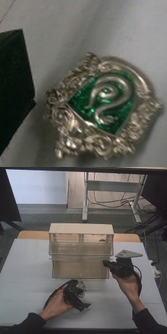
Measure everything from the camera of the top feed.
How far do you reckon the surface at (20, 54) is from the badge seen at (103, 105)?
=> 31mm.
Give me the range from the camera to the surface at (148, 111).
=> 100mm.
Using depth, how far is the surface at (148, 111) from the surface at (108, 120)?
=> 14mm.
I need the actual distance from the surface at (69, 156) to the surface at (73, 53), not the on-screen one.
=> 37mm.
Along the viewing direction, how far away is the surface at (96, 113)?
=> 99mm.
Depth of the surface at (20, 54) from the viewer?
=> 87mm.
